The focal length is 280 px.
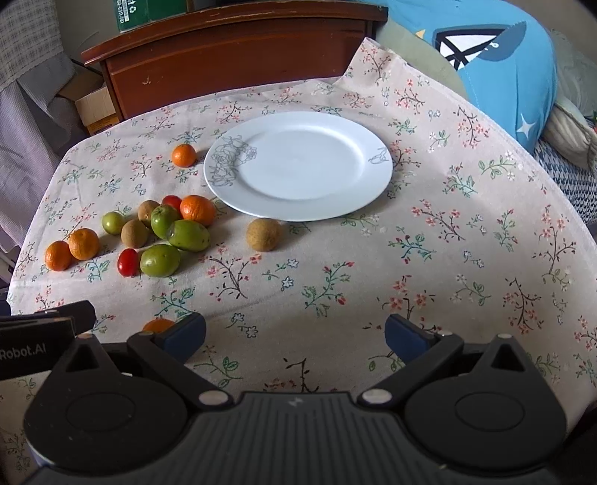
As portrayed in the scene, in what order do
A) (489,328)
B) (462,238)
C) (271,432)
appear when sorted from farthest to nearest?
(462,238)
(489,328)
(271,432)

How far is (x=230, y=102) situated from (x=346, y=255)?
0.316 metres

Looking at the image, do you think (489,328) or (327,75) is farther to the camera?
(327,75)

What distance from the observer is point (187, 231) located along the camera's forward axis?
213 millimetres

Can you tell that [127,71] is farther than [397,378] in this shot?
Yes

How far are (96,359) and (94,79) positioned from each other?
850 millimetres

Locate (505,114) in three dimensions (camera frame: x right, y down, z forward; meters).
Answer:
(0.216, -0.140, 0.198)

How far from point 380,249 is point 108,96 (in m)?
0.603

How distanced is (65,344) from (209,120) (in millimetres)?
371

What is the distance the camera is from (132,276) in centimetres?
21.7

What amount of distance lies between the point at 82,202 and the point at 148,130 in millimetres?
161

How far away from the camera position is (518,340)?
16.7cm

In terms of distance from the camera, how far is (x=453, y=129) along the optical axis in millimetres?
273

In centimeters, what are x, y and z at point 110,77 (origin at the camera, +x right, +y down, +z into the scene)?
(-30.4, -28.7, 31.4)

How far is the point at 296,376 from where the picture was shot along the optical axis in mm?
168

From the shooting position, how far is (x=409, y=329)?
0.106 metres

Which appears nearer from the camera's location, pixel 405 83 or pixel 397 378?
pixel 397 378

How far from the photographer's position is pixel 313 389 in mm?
162

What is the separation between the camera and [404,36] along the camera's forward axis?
299 mm

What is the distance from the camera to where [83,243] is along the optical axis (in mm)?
213

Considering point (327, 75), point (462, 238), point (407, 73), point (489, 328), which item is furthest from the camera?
point (327, 75)

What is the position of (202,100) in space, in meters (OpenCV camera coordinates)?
(-0.152, -0.249, 0.394)

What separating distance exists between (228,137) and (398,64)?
0.279 meters
